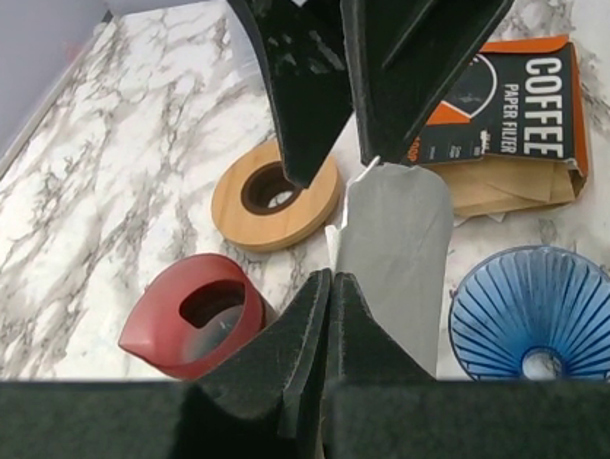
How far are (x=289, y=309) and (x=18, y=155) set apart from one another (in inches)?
29.07

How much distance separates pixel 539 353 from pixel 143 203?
1.358 feet

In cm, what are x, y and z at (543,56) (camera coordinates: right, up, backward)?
(19.8, 14.4, -45.4)

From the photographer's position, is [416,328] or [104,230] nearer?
[416,328]

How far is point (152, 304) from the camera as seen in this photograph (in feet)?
1.15

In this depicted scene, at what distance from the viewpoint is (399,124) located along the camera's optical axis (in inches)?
7.89

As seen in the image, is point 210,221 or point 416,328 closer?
point 416,328

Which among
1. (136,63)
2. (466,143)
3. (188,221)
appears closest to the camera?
(466,143)

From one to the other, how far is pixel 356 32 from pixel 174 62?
609mm

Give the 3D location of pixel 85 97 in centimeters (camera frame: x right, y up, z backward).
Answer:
(-28.9, 17.5, -77.8)

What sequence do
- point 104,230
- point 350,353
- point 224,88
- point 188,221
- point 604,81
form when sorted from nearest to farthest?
point 350,353 → point 604,81 → point 188,221 → point 104,230 → point 224,88

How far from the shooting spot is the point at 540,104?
425 mm

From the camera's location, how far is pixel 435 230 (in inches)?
8.49

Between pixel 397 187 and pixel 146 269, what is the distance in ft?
1.32

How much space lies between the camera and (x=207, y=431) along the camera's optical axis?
41mm

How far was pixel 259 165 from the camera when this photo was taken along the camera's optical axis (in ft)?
1.76

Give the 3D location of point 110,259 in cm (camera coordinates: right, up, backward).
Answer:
(-18.8, -2.9, -57.4)

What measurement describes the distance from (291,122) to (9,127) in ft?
2.10

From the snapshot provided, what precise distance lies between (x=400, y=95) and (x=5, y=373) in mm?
484

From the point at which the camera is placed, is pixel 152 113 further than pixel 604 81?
Yes

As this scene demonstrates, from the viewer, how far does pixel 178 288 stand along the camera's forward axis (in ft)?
1.19

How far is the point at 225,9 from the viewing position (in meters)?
0.78

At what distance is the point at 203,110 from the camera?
0.67m
